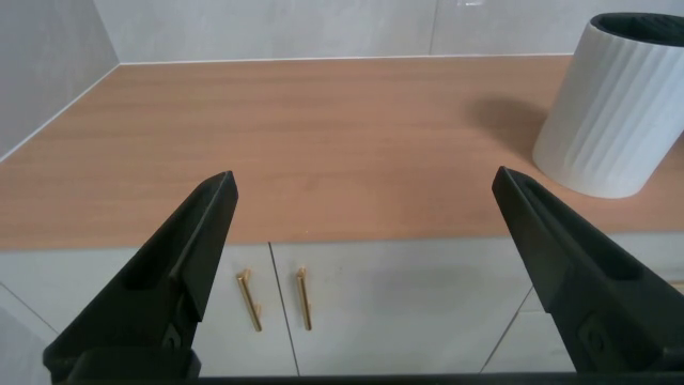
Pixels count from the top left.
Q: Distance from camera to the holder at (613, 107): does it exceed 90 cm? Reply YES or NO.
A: NO
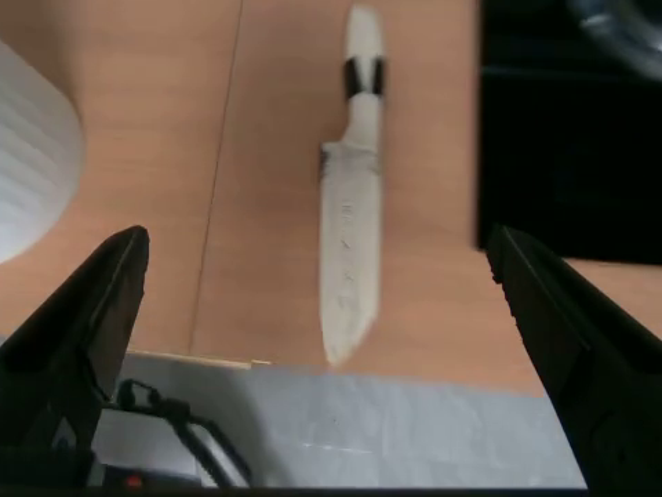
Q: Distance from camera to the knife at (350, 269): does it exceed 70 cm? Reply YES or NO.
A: NO
